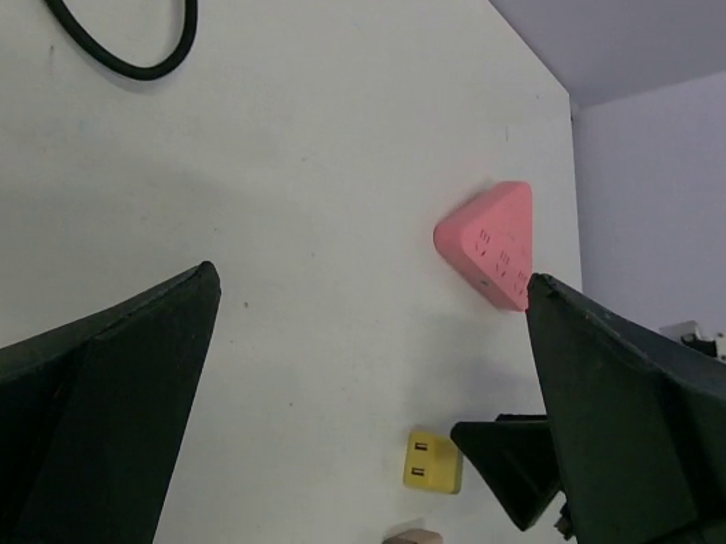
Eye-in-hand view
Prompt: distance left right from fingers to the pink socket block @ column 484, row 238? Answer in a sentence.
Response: Lining my fingers up with the pink socket block @ column 484, row 238 takes a sideways move of 8.8 centimetres right.

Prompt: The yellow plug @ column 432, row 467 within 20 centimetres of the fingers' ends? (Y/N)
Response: N

